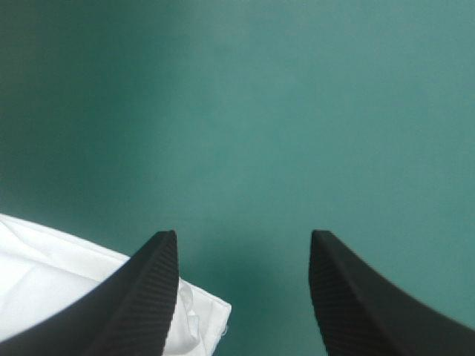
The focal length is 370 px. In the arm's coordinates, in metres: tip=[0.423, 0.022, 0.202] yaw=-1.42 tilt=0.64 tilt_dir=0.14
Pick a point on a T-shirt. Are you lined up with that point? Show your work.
T-shirt: at (52, 275)
Spot straight below the gripper: (235, 262)
Error right in the image ≈ -0.113 m
Error up in the image ≈ -0.009 m
Image right, in the arm's axes = (cos(yaw), sin(yaw)) = (cos(-1.42), sin(-1.42)) = (0.150, -0.989)
Image up, in the arm's axes = (-sin(yaw), cos(yaw)) = (0.989, 0.150)
Move = error right × image right + error up × image up = -0.113 × (0.150, -0.989) + (-0.009) × (0.989, 0.150) = (-0.026, 0.110) m
Target = tip + move = (0.423, 0.022) + (-0.026, 0.110) = (0.397, 0.132) m
Length of the move = √((-0.026)² + 0.110²) = 0.113 m
Lined up (within 0.02 m)? 0.113 ≥ 0.02, so no
